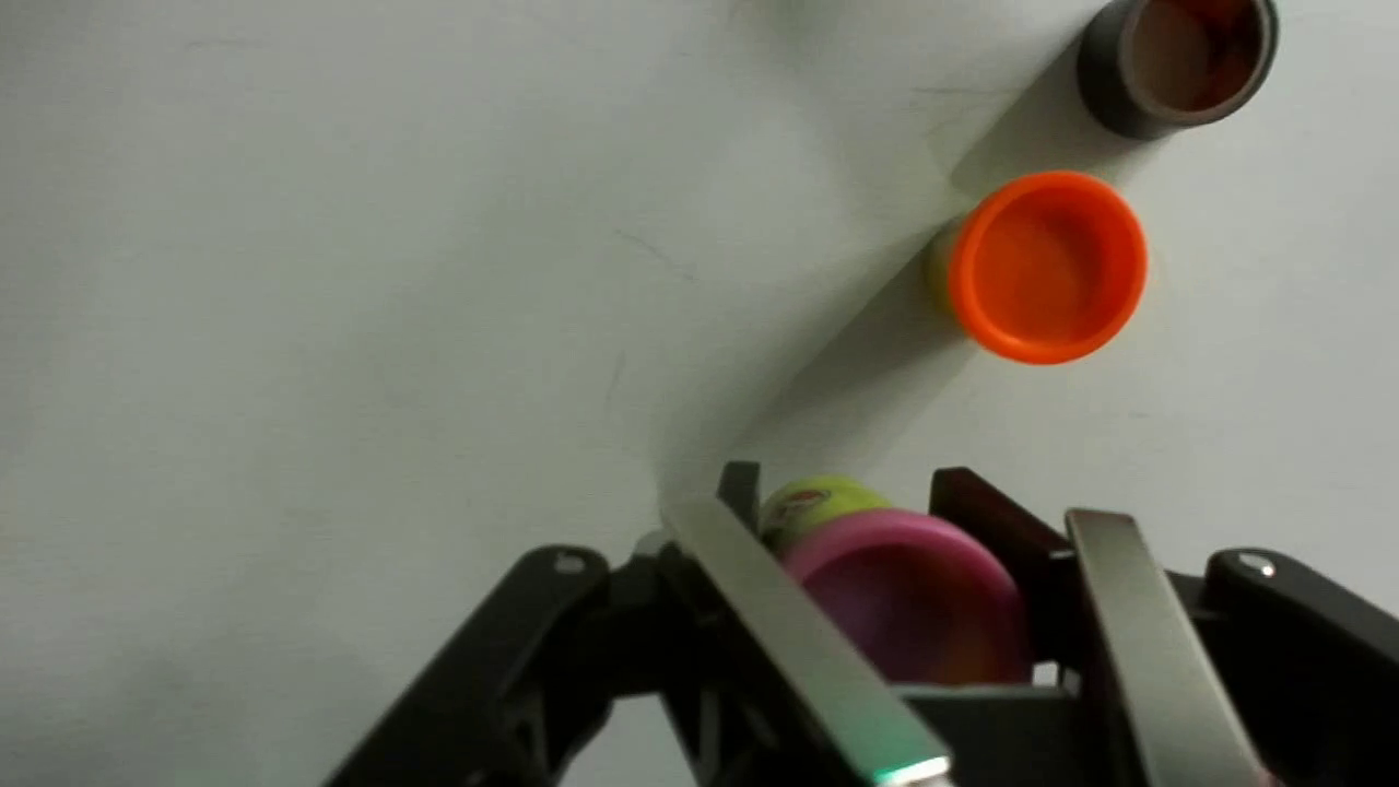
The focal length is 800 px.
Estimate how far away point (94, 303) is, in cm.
26.7
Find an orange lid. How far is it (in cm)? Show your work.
Position in the image: (1046, 271)
Edge pixels: (950, 267), (1145, 267)
Size in the image = 1145 − 950 = 195 px
Real size ≈ 5.2 cm
Depth = focal length × real size / size in the image = 800 × 5.2 / 195 = 21.3 cm
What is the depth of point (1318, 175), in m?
0.263
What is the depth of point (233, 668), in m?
0.287
